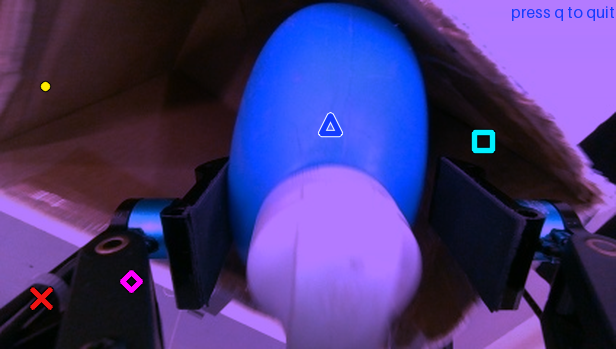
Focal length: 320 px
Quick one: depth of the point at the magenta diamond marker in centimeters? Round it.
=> 6
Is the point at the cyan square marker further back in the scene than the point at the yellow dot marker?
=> Yep
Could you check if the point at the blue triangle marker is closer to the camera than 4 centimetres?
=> Nope
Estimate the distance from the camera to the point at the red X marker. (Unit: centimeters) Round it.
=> 6
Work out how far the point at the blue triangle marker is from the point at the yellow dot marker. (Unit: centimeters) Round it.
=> 9
